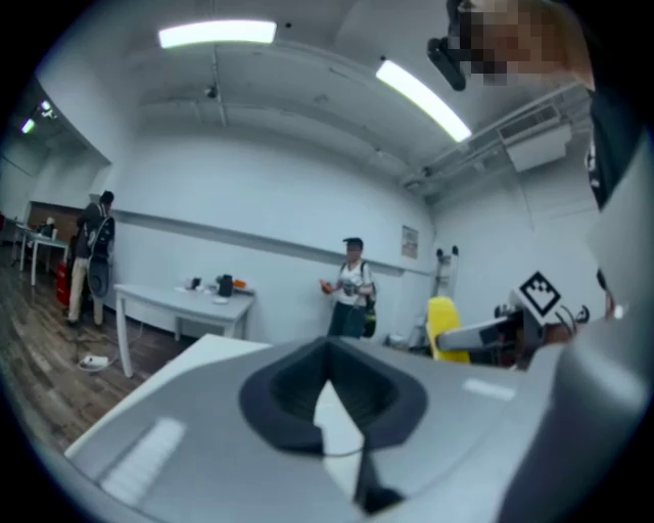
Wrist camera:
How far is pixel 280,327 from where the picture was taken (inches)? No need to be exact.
73 in or so.
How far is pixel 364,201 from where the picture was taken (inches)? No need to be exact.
90 in or so.
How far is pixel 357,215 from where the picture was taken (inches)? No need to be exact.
88 in or so.
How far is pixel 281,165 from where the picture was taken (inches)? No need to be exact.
74 in or so.
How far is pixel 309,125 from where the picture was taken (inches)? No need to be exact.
68 in or so.
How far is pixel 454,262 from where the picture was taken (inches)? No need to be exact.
88 in or so.
